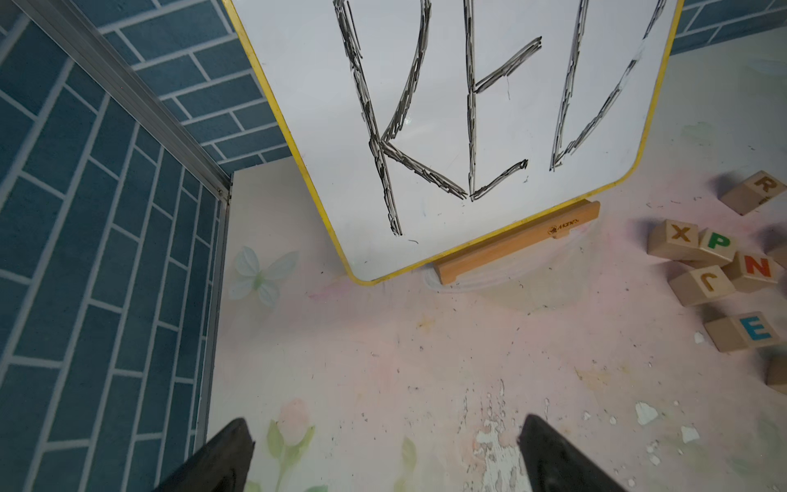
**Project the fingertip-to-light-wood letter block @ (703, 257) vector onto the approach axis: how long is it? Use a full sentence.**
The forward offset of the light-wood letter block @ (703, 257) from the gripper's fingertips along the gripper's pointing direction is 210mm.

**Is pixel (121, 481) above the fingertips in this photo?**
No.

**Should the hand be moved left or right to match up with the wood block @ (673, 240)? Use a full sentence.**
To bring the tool in line with the wood block @ (673, 240), nudge it right.

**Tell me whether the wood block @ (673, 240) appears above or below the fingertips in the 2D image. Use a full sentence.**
In the 2D image, the wood block @ (673, 240) is above the fingertips.

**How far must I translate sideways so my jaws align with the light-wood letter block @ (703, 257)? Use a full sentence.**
Relative to the jaws, the side-to-side position of the light-wood letter block @ (703, 257) is 349mm to the right.

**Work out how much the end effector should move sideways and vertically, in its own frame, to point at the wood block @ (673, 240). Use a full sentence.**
To center the wood block @ (673, 240) on the tool axis, the gripper moves 323mm to the right and 29mm down.

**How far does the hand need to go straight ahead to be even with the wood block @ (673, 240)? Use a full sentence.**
For the fingertips to be even with the wood block @ (673, 240), the arm must advance 223mm.

